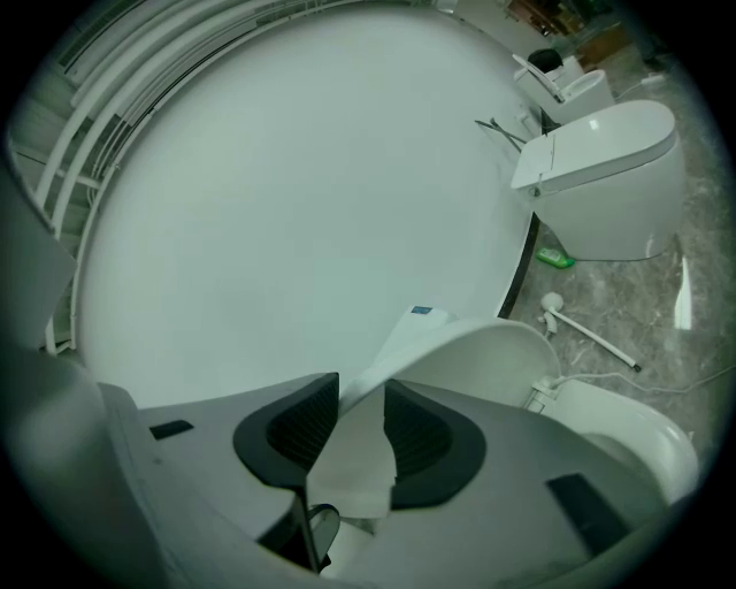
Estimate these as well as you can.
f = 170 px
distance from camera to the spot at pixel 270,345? Somewhere near 57.9 centimeters.
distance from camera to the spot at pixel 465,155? Somewhere near 67.1 centimeters.
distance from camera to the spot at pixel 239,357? Somewhere near 55.7 centimeters.
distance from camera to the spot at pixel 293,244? Somewhere near 57.6 centimeters.
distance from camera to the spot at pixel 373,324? Somewhere near 63.8 centimeters.
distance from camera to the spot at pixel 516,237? Somewhere near 74.9 centimeters.
